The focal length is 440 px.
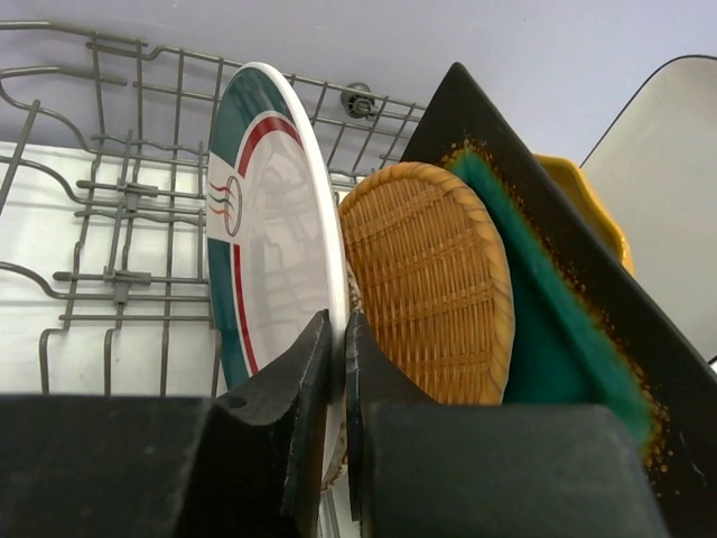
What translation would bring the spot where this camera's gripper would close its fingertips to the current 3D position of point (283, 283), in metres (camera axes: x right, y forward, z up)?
(-0.032, 0.075, 0.013)

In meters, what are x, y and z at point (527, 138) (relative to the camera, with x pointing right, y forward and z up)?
(0.196, 0.508, 0.159)

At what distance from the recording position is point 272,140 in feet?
0.692

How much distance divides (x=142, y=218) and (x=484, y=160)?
26.3 cm

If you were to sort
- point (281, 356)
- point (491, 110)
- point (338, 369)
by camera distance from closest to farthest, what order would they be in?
point (281, 356), point (338, 369), point (491, 110)

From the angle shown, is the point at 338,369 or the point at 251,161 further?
the point at 251,161

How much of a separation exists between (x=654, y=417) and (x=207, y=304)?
270 mm

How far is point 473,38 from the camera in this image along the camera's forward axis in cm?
39.1

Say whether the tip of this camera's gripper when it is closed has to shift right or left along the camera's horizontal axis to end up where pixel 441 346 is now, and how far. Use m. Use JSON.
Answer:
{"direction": "right", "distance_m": 0.046}

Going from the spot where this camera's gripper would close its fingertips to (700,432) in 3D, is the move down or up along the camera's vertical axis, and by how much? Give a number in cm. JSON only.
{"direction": "down", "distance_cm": 2.6}

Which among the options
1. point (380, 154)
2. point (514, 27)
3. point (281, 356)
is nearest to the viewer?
point (281, 356)

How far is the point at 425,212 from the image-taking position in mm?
230

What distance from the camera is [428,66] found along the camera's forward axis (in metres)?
0.404

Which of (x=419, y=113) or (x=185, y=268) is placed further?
(x=419, y=113)

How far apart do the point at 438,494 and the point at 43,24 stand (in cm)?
38.9

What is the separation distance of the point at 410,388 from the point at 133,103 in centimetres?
37.0

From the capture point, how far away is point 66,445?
3.2cm

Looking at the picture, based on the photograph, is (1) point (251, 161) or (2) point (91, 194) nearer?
(1) point (251, 161)

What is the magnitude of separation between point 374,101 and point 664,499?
1.377ft

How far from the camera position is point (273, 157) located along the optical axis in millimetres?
215

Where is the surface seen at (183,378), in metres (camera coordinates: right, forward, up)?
(-0.112, 0.278, -0.065)

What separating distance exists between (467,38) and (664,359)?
1.164ft

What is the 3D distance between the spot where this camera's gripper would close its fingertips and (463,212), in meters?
0.089

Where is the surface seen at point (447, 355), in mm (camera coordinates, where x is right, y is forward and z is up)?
(42, 207, -38)

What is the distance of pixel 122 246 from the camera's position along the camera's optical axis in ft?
1.044

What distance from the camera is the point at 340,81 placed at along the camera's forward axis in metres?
0.395

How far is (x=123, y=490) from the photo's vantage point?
3.2 centimetres
